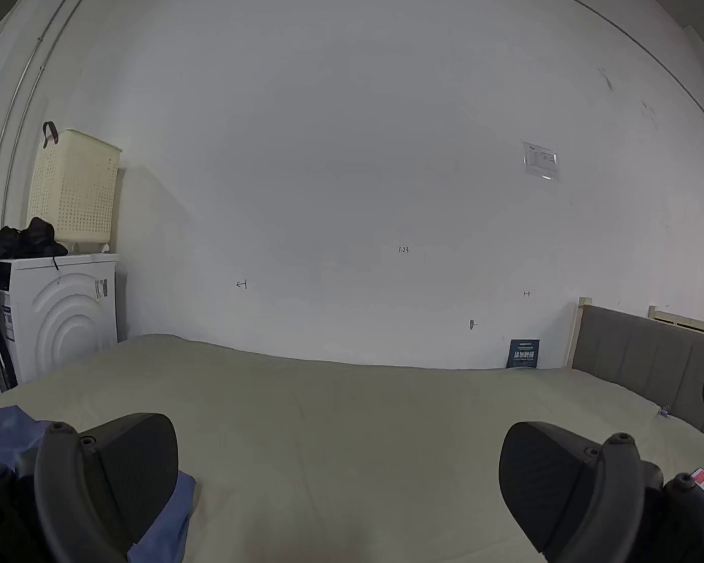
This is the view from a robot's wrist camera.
the spot at pixel (513, 268) depth (cm) = 115.4
the spot at pixel (138, 71) z-depth (cm) = 99.8
the spot at pixel (336, 65) distance to camera (cm) = 105.0
distance from camera to the spot at pixel (265, 298) (cm) = 112.6
distance from camera to the spot at pixel (259, 259) (cm) = 111.3
distance from camera to the spot at pixel (225, 165) (cm) = 107.4
the spot at pixel (460, 380) depth (from camera) (cm) = 98.4
straight-line distance the spot at pixel (336, 65) to the spot at pixel (265, 298) (cm) = 106.8
